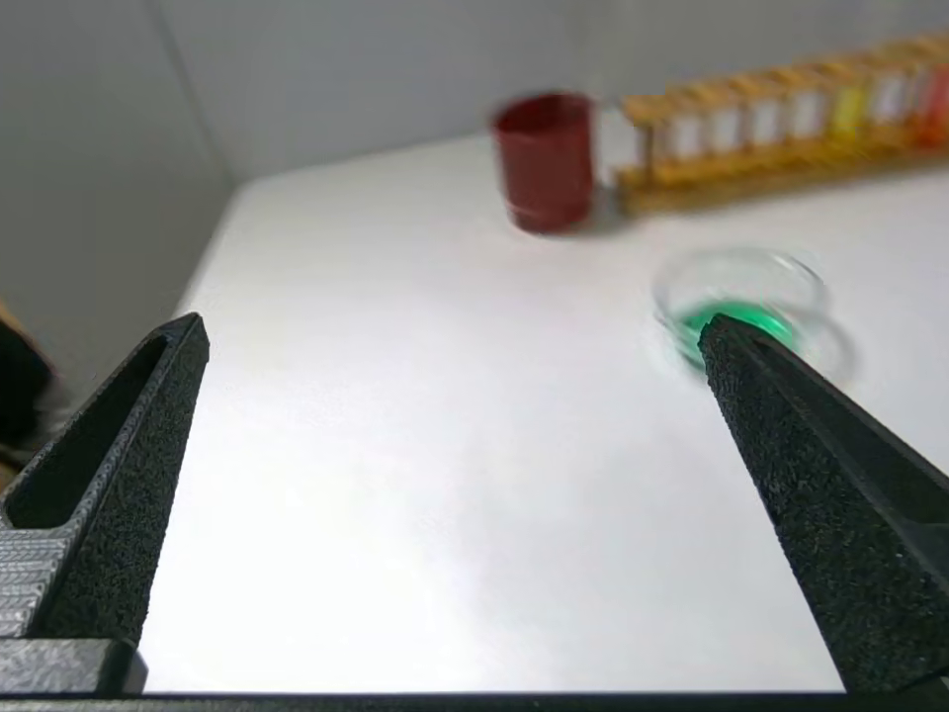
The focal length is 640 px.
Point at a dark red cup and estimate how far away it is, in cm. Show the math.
Position in the image: (555, 171)
Edge pixels: (541, 95), (545, 232)
Size in pixels = √((545 - 541)² + (232 - 95)²) = 137 px
Physical size ≈ 11.1 cm
Distance from the camera = focal length · physical size / size in pixels = 640 · 11.1 / 137 = 51.9 cm
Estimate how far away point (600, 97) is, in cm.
66.1
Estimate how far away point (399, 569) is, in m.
0.330
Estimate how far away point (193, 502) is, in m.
0.398
